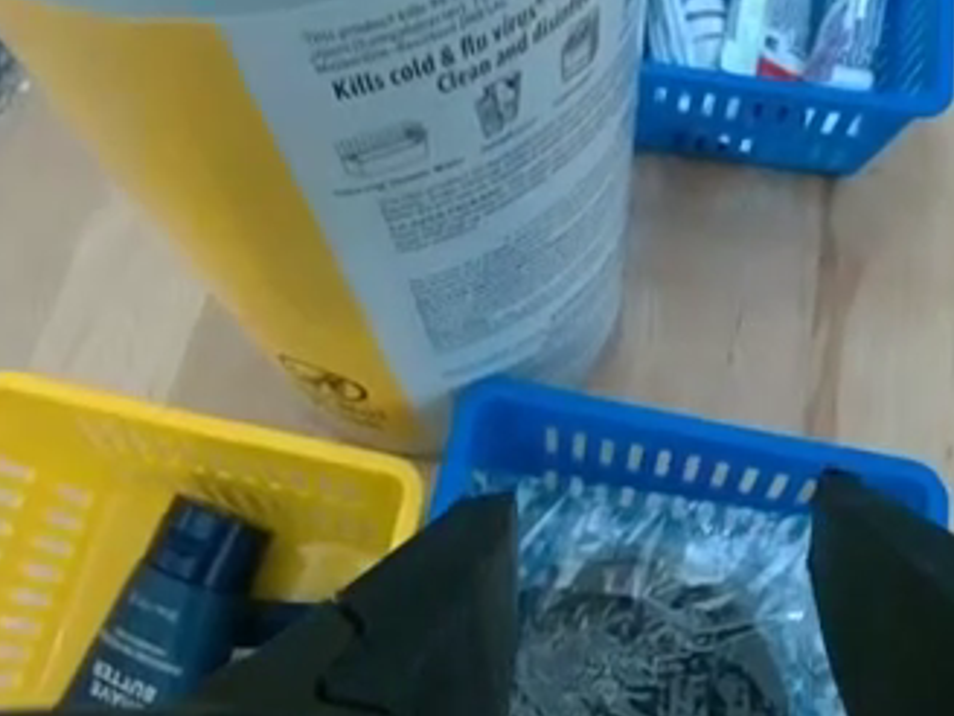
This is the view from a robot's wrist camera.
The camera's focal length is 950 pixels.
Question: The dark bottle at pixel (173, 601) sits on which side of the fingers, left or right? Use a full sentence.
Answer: With respect to the fingers, the dark bottle at pixel (173, 601) is located on the left.

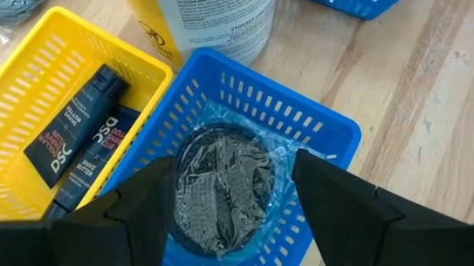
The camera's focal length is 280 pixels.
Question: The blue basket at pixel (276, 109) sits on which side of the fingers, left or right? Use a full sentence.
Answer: With respect to the fingers, the blue basket at pixel (276, 109) is located on the right.

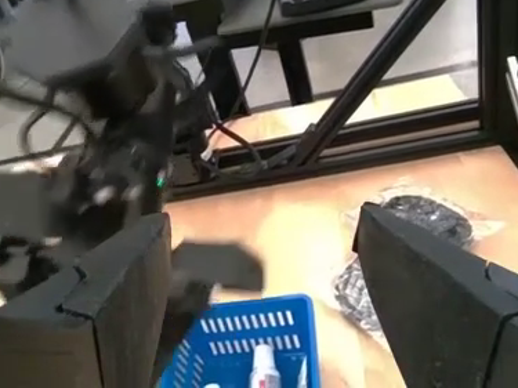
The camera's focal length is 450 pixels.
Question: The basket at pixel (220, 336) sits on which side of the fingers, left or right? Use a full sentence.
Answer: With respect to the fingers, the basket at pixel (220, 336) is located on the left.

